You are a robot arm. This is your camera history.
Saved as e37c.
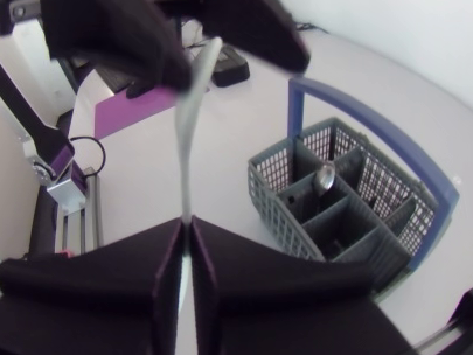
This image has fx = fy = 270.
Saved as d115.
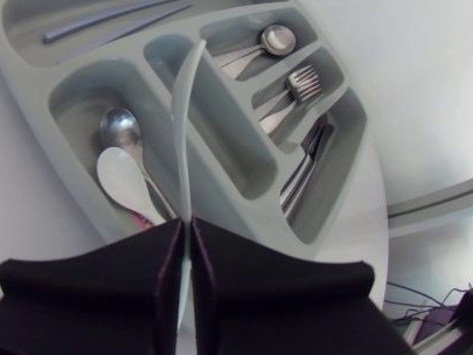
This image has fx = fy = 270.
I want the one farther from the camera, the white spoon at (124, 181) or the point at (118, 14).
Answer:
The point at (118, 14)
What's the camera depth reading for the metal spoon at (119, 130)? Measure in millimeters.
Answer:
146 millimetres
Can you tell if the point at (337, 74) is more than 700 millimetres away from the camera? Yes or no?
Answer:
No
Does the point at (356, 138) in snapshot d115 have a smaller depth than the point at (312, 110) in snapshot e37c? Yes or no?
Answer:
Yes
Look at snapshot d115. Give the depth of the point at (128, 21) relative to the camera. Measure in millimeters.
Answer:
188 millimetres
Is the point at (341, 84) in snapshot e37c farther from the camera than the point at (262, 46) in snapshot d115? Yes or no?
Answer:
Yes
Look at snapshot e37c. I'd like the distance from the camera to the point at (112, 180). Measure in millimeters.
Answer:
524 millimetres
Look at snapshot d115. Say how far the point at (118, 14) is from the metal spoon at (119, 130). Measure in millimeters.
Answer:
120 millimetres
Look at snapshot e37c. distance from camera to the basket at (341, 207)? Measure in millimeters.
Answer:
292 millimetres
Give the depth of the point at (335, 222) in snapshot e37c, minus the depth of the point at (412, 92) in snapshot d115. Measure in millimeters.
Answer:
-208 millimetres
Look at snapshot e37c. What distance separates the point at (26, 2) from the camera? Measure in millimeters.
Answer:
72 millimetres
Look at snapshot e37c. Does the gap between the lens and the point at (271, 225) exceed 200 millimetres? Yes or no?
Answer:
Yes
